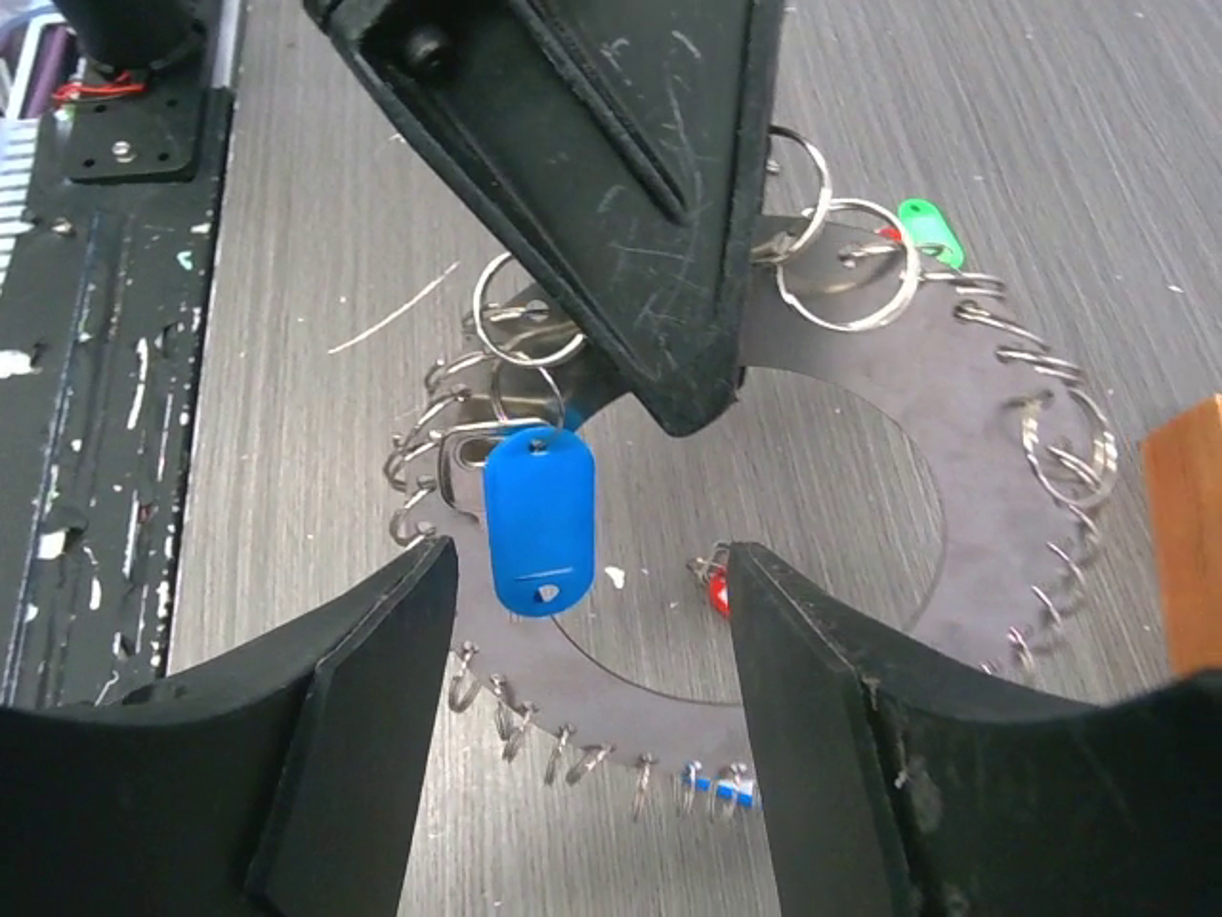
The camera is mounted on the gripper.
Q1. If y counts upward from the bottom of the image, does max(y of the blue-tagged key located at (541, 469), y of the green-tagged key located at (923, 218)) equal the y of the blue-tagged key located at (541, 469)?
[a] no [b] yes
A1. a

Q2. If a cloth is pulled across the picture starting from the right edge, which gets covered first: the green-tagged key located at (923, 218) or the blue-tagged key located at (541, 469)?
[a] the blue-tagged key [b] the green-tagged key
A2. b

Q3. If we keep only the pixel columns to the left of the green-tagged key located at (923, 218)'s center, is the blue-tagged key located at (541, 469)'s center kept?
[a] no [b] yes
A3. b

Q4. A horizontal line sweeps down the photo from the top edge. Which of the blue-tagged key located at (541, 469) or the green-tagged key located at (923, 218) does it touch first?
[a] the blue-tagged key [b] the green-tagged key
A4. b

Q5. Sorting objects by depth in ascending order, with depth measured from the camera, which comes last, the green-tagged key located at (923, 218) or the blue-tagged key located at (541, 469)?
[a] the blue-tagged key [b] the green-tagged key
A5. b

